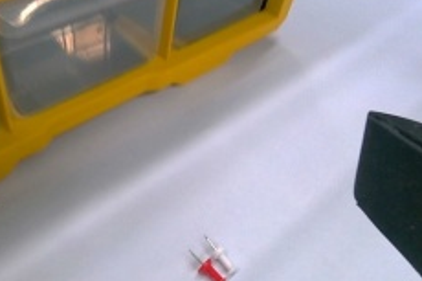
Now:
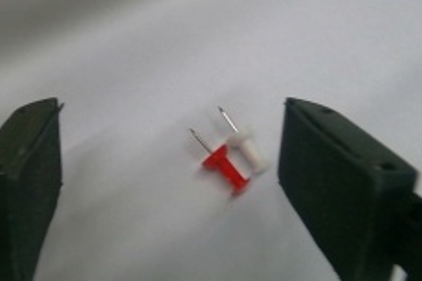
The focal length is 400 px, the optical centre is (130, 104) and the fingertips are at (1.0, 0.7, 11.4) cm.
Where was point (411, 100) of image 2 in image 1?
[320, 221]
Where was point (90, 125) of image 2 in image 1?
[128, 253]
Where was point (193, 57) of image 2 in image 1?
[186, 203]
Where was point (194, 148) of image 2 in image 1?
[192, 262]
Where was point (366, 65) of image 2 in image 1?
[291, 200]
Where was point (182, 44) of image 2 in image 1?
[178, 195]
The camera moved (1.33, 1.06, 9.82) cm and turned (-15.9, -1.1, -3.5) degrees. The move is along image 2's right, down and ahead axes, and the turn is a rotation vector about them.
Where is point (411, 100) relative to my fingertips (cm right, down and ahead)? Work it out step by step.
Same point in image 1: (320, 221)
Lens distortion: small
Corrected for the turn = (320, 221) rotated by (15.9, 1.1, 3.5) degrees = (317, 118)
Disparity in x = 317 - 411 = -94 px
Pixels from centre = 317 - 130 = 187 px
Depth = (focal length × move right - pixels from centre × move ahead) / disparity = (400 × 1.33 - 187 × 9.82) / (-94) = (532 - 1836.34) / (-94) = -1304.34 / (-94) = 13.9 cm
Right of the camera = (x - centre x) × depth / focal length = (411 - 130) × 13.9 / 400 = 9.8 cm
Down from the camera = (y - centre y) × depth / focal length = (100 - 104) × 13.9 / 400 = -0.1 cm
Offset = (right, down, depth) - fingertips = (9.8, -0.1, 13.9) - (1.0, 0.7, 11.4) = (8.8, -0.8, 2.5) cm
Between the fingers? no
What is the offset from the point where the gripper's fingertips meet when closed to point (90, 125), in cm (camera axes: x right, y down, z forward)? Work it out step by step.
Same point in image 1: (128, 253)
Lens distortion: small
Corrected for the turn = (128, 253) rotated by (15.9, 1.1, 3.5) degrees = (130, 136)
Disparity in x = 130 - 90 = 40 px
Pixels from centre = 130 - 130 = 0 px
Depth = (focal length × move right - pixels from centre × move ahead) / disparity = (400 × 1.33 - 0 × 9.82) / 40 = (532 - 0) / 40 = 532 / 40 = 13.3 cm
Right of the camera = (x - centre x) × depth / focal length = (90 - 130) × 13.3 / 400 = -1.3 cm
Down from the camera = (y - centre y) × depth / focal length = (125 - 104) × 13.3 / 400 = 0.7 cm
Offset = (right, down, depth) - fingertips = (-1.3, 0.7, 13.3) - (1.0, 0.7, 11.4) = (-2.3, 0.0, 1.9) cm
Between the fingers? no
